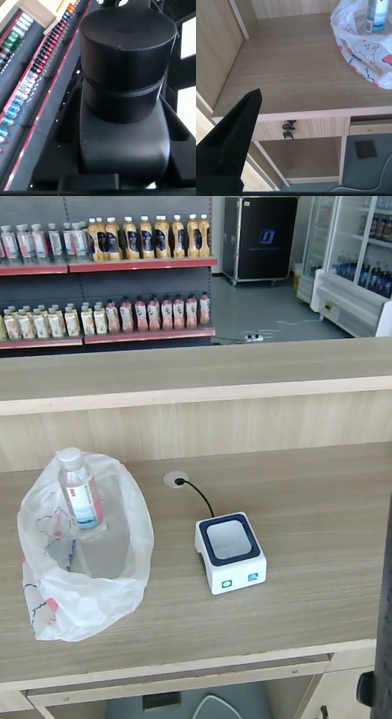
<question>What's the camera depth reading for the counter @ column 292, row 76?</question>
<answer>about 18.4in</answer>
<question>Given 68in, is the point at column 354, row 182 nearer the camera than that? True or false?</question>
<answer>true</answer>
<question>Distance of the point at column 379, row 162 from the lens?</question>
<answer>about 36.8in</answer>
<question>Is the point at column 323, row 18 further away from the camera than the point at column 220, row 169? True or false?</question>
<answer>true</answer>
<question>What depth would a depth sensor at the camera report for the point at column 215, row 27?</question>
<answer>about 18.5in</answer>
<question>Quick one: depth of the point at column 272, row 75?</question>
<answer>about 19.0in</answer>
